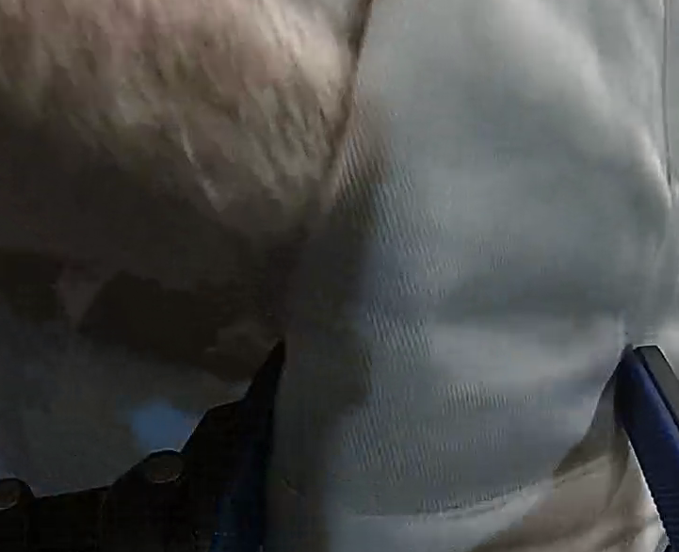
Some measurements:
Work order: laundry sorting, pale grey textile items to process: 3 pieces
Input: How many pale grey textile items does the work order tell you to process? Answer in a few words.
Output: 3 pieces
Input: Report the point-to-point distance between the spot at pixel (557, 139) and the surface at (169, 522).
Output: 78 millimeters
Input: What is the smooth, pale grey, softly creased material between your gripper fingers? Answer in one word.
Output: Fabric
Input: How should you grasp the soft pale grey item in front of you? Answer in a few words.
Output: Pinch a fold gently
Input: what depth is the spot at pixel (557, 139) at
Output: 78 millimeters
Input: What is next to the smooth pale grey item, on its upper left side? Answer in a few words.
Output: A brownish, fuzzy-looking surface
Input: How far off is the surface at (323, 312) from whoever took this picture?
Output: 76 millimeters
